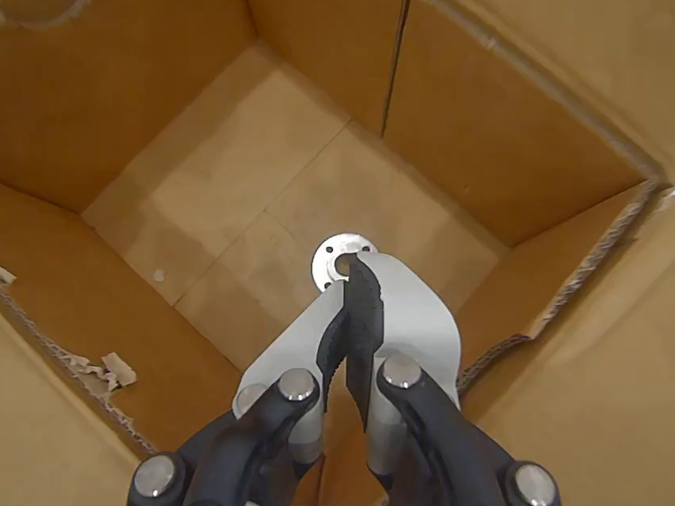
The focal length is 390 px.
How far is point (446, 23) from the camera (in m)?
0.174
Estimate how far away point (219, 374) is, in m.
0.274
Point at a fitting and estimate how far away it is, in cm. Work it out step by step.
Pixel: (336, 257)
Endpoints: (314, 280), (360, 235)
Size in pixels = √((360 − 314)² + (280 − 235)²) = 64 px
Physical size ≈ 5.2 cm
Distance = focal length × physical size / size in pixels = 390 × 5.2 / 64 = 31.7 cm
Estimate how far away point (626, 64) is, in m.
0.142
